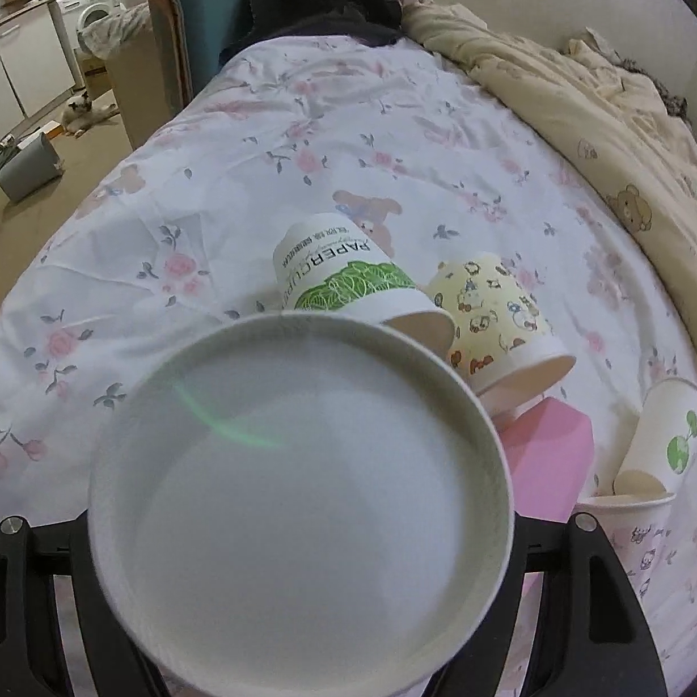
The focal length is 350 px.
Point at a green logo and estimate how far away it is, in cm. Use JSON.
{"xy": [359, 279], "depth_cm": 13.2}
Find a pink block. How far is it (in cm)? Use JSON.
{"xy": [548, 446], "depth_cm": 12.0}
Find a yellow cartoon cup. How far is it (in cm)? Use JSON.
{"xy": [507, 353], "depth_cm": 12.7}
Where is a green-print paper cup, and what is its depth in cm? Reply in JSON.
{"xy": [331, 266], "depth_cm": 14.1}
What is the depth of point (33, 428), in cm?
14.8
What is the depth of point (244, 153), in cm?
24.8
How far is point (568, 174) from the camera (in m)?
0.295
